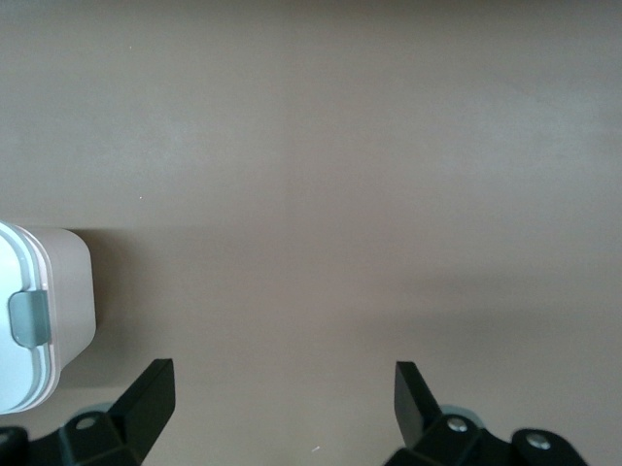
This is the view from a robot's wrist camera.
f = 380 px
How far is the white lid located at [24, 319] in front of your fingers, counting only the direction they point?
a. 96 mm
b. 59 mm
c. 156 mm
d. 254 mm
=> d
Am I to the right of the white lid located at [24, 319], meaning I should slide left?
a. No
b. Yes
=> b
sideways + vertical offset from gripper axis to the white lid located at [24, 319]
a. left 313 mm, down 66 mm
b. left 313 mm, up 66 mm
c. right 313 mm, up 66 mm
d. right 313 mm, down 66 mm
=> a
